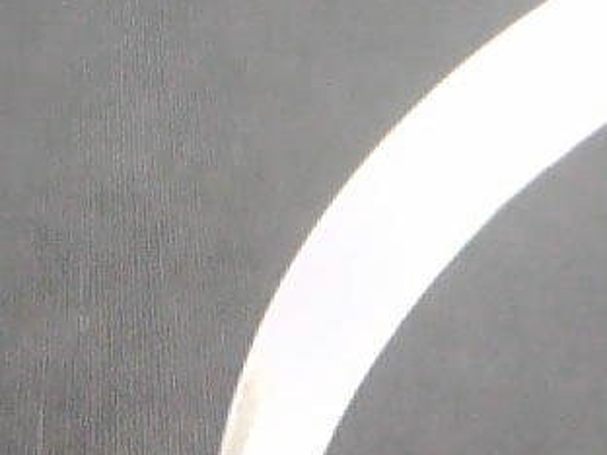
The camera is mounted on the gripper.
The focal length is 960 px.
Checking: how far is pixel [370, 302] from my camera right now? In this image, the depth of pixel [370, 302] is roughly 88 mm.
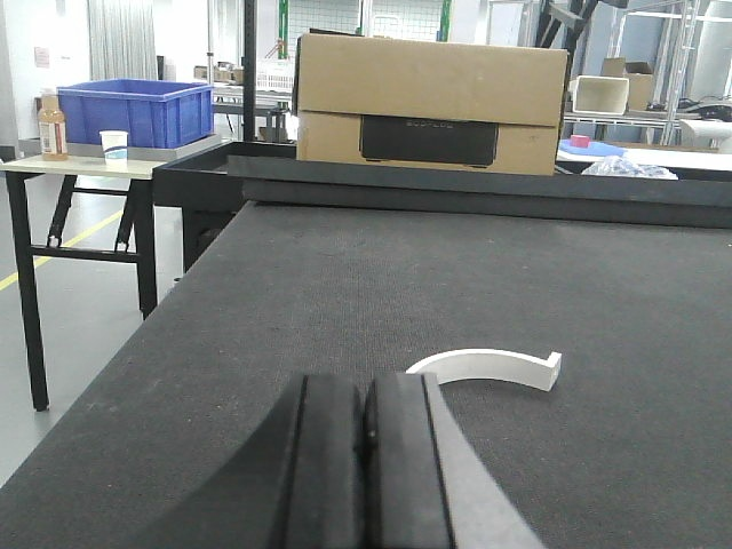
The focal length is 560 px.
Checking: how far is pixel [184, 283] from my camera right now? In this image, the depth of pixel [184, 283] is roughly 637 mm.
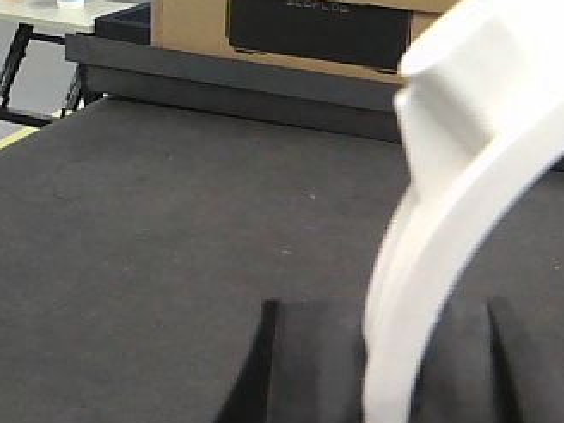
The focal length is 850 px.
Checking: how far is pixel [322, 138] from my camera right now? In this image, the depth of pixel [322, 138] is roughly 1030 mm.
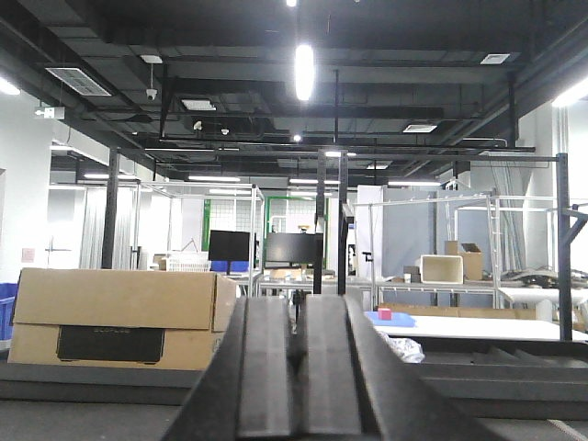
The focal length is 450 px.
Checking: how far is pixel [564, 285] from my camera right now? In this image, the depth of pixel [564, 285] is roughly 1900 mm.
